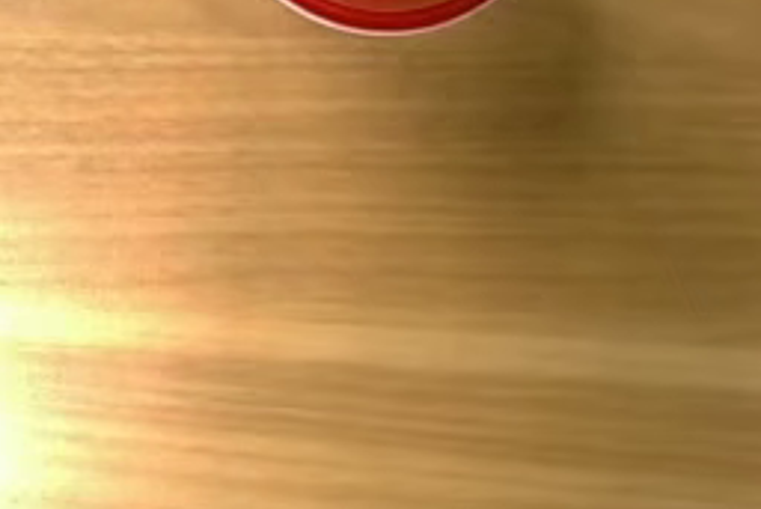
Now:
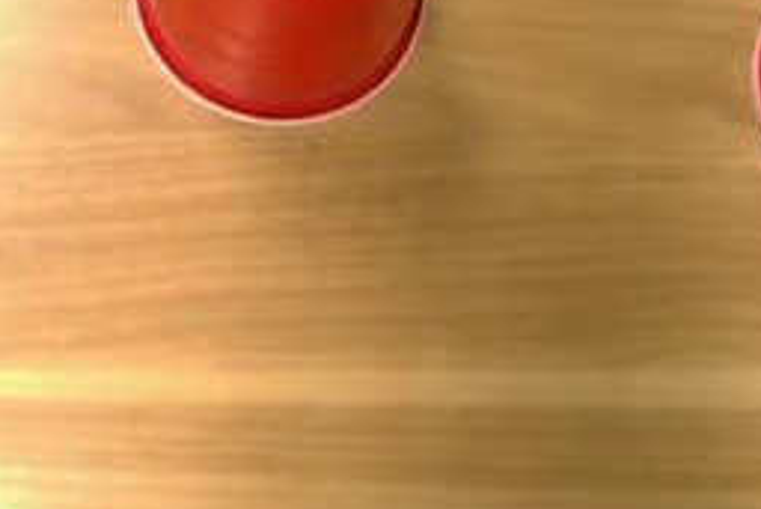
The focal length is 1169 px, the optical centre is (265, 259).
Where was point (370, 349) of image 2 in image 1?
[457, 308]
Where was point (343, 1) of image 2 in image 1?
out of view
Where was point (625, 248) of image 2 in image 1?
out of view
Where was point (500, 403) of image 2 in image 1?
[598, 377]
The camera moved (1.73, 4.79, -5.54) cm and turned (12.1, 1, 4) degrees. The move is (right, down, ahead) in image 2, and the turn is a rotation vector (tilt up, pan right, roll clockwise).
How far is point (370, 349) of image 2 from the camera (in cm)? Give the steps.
In image 1: (457, 308)
Lens distortion: small
Without the rotation = (457, 308) rotated by (-12.1, -1, -4) degrees = (453, 547)
Shift in y = 547 - 349 = 198 px
Pixels from centre = 547 - 259 = 288 px
Depth = (focal length · move down - pixels from centre · move ahead) / shift = (1169 · 4.79 - 288 · (-5.54)) / 198 = (5599.51 - (-1595.52)) / 198 = 7195.03 / 198 = 36.3 cm
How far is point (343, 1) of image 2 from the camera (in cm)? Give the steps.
In image 1: out of view, so can't triangulate
Estimated depth ≈ 31.6 cm
